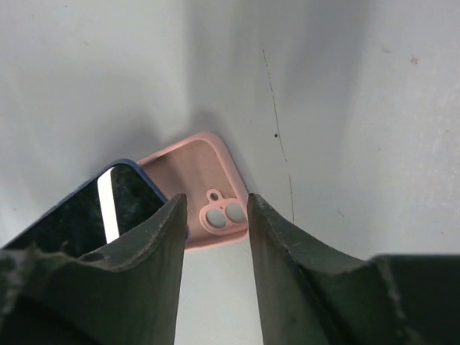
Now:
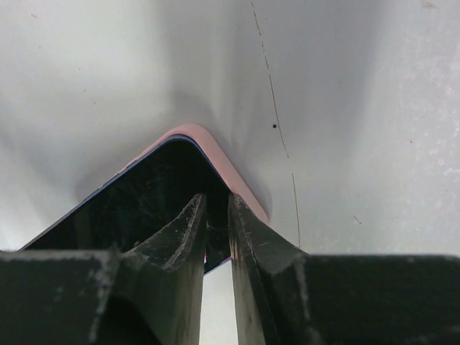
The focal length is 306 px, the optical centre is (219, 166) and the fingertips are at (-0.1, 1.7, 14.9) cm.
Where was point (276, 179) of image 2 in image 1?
[275, 179]
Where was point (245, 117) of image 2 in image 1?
[252, 128]
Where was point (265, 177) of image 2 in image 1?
[265, 176]
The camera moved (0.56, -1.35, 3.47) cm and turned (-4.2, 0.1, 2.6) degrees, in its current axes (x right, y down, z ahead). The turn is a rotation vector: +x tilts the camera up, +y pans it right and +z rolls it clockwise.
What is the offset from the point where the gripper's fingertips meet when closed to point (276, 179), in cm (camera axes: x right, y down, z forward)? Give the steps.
Match in image 1: (275, 179)
Lens distortion: small
Corrected for the turn = (275, 179) rotated by (4.2, -0.1, -2.6) degrees = (274, 154)
Shift in y = 154 - 179 = -25 px
Pixels from centre = 154 - 166 = -12 px
Depth = (focal length × move down - pixels from centre × move ahead) / shift = (306 × (-1.35) - (-12) × 3.47) / (-25) = (-413.1 - (-41.64)) / (-25) = -371.46 / (-25) = 14.9 cm
Right of the camera = (x - centre x) × depth / focal length = (276 - 219) × 14.9 / 306 = 2.8 cm
Down from the camera = (y - centre y) × depth / focal length = (179 - 166) × 14.9 / 306 = 0.6 cm
From the fingertips = (right, down, depth) - fingertips = (2.8, 0.6, 14.9) - (-0.1, 1.7, 14.9) = (2.9, -1.1, 0.0) cm
If I closed now, would that point be between the fingertips? maybe
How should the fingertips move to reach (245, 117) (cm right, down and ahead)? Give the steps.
Match in image 1: (252, 128)
Lens distortion: small, but the shift is too small to rely on once the turn is undone
Depth by eye ≈ 14.0 cm
Right of the camera = (x - centre x) × depth / focal length = (245 - 219) × 14.0 / 306 = 1.2 cm
Down from the camera = (y - centre y) × depth / focal length = (117 - 166) × 14.0 / 306 = -2.2 cm
From the fingertips = (right, down, depth) - fingertips = (1.2, -2.2, 14.0) - (-0.1, 1.7, 14.9) = (1.3, -3.9, -0.9) cm
If I closed now, would that point be between the fingertips? no
